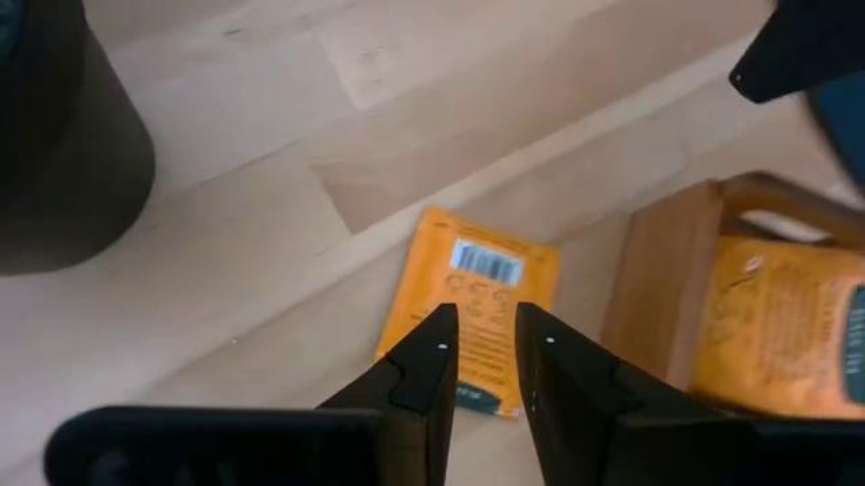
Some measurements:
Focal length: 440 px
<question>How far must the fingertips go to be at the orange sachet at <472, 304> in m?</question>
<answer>That's about 0.072 meters.</answer>
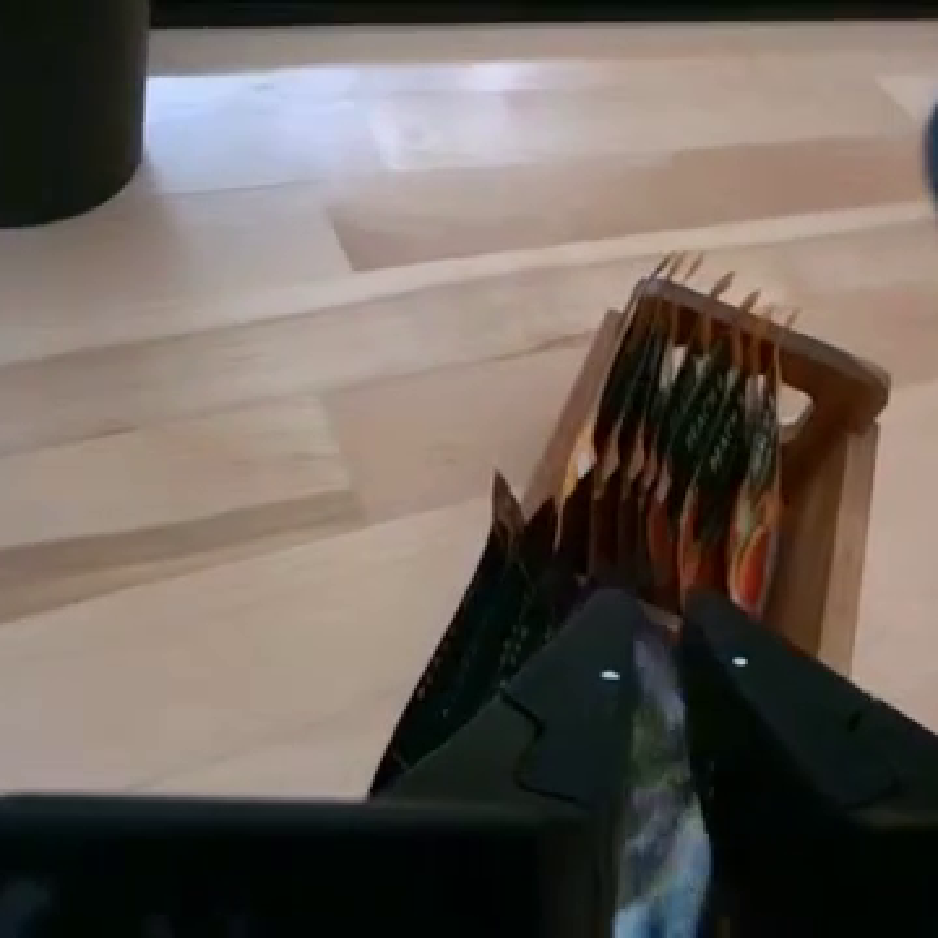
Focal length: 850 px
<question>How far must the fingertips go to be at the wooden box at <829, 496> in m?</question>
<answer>That's about 0.119 meters.</answer>
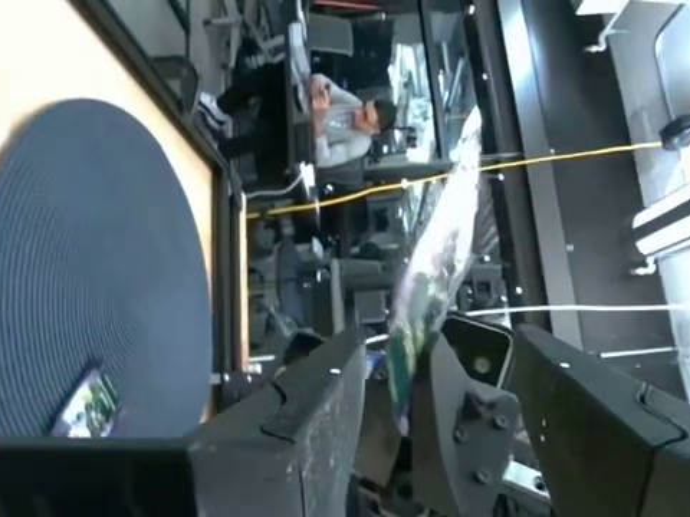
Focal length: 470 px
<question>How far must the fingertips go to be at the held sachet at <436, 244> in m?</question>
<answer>That's about 0.041 meters.</answer>
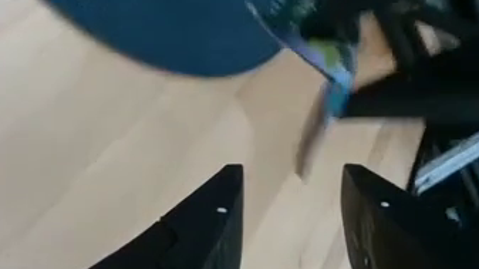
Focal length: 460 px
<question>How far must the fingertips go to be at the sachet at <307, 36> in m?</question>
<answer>That's about 0.079 meters.</answer>
